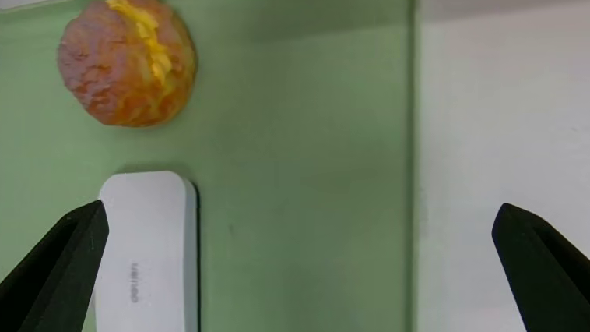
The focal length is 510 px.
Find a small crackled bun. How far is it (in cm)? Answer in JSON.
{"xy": [124, 53], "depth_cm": 26.8}
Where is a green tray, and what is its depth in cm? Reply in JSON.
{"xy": [286, 140], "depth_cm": 29.3}
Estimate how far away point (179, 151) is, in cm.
31.6
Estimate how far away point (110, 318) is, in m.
0.301
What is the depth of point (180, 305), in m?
0.285
